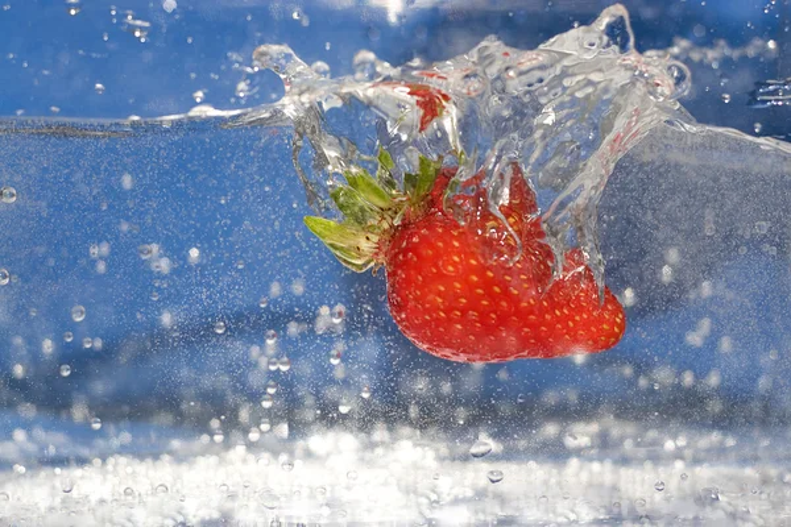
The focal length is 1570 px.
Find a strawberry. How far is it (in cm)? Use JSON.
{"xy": [468, 266], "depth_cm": 22.6}
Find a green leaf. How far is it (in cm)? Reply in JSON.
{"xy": [346, 241], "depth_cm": 23.9}
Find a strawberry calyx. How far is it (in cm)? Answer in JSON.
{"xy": [373, 210], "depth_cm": 23.6}
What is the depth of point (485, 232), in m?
0.229
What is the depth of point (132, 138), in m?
0.262
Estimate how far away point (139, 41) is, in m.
0.261
